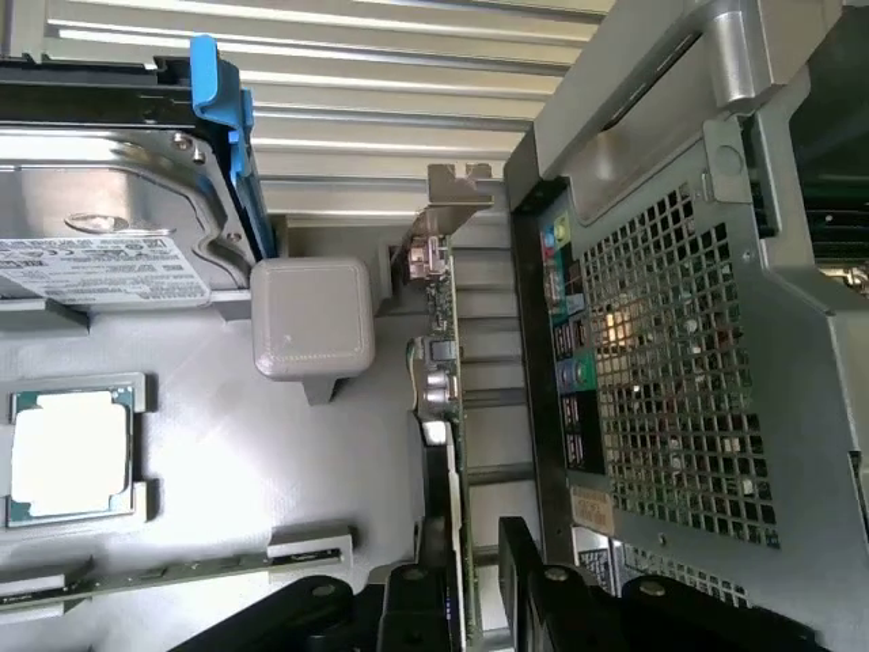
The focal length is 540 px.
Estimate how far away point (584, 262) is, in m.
0.237
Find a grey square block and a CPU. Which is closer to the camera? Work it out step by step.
Grey square block: pixel (312, 315), depth ≈ 12.9 cm
CPU: pixel (72, 454), depth ≈ 22.3 cm
Comparison: 12.9 < 22.3
Closer: grey square block
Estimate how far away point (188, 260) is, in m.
0.187
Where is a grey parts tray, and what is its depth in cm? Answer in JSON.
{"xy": [341, 463], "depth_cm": 25.7}
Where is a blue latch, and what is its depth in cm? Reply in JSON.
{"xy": [216, 94], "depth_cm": 11.6}
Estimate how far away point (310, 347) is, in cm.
12.7
